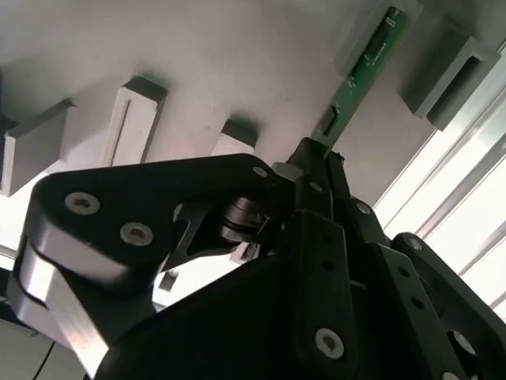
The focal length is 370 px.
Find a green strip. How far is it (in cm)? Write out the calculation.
Location: (351, 92)
Endpoints: (321, 142), (402, 12)
Apparent size = sqrt((402 - 321)^2 + (142 - 12)^2) = 153 px
Physical size: about 5.9 cm
Depth = focal length * physical size / apparent size = 370 * 5.9 / 153 = 14.3 cm
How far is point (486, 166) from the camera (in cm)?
19.5
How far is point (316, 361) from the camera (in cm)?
6.0
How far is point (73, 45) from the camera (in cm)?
16.3
